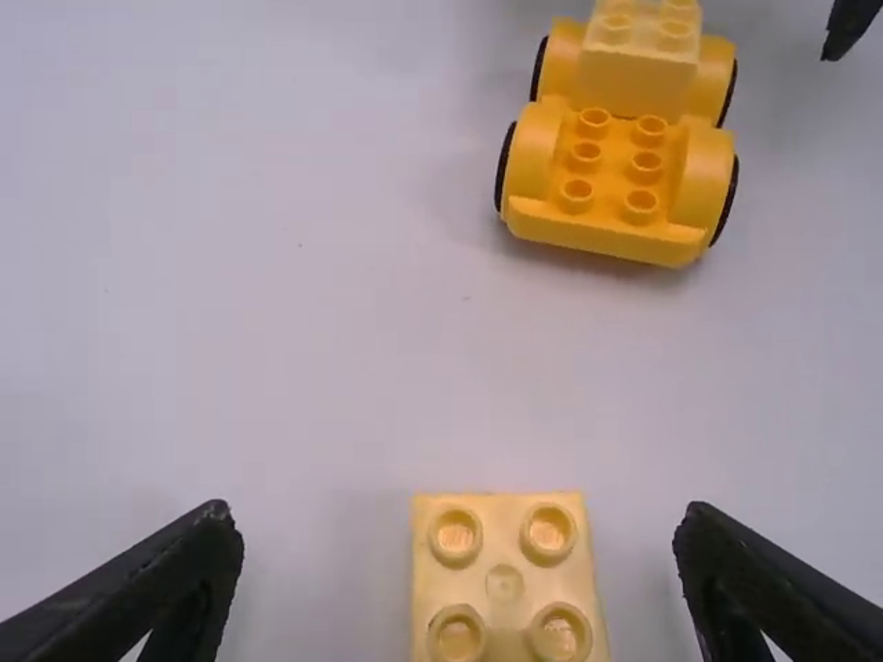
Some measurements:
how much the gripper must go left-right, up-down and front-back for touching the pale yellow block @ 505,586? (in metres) right by 0.008 meters; down by 0.006 meters; back by 0.007 meters
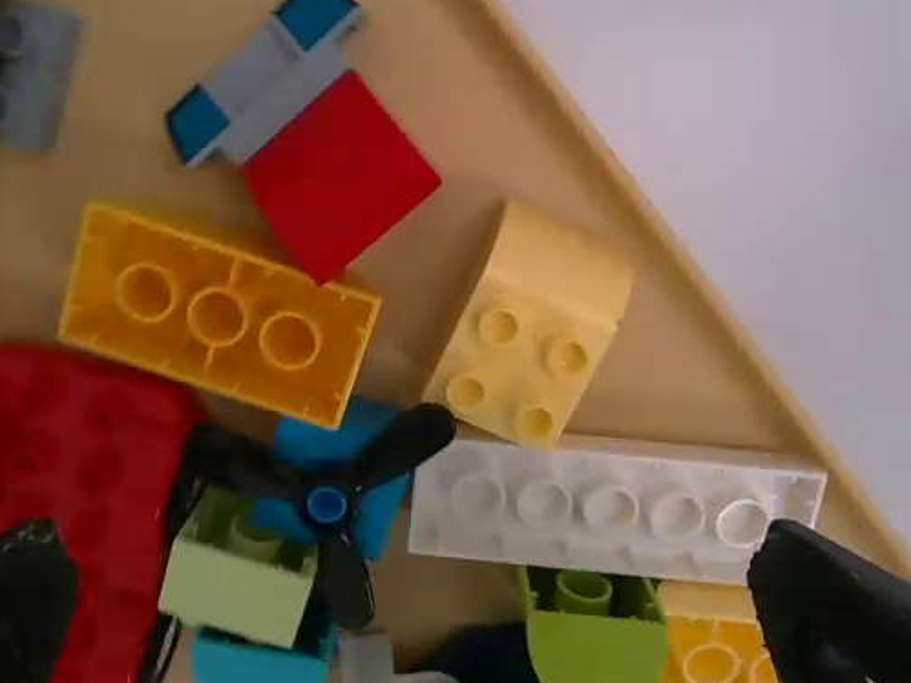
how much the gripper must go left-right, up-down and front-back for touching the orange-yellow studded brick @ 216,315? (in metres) left by 0.042 meters; up by 0.002 meters; forward by 0.068 meters
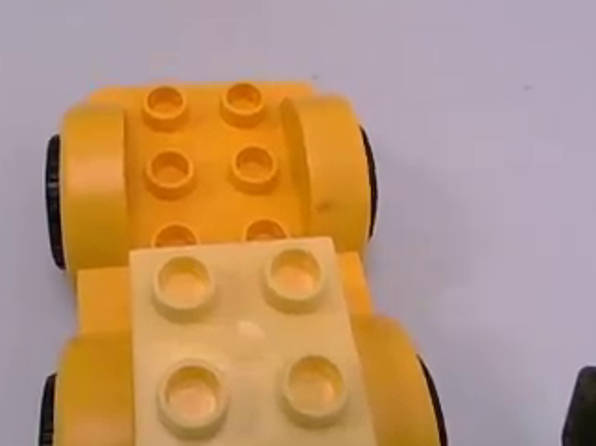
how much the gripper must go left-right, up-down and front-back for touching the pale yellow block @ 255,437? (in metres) right by 0.005 meters; down by 0.002 meters; back by 0.002 meters
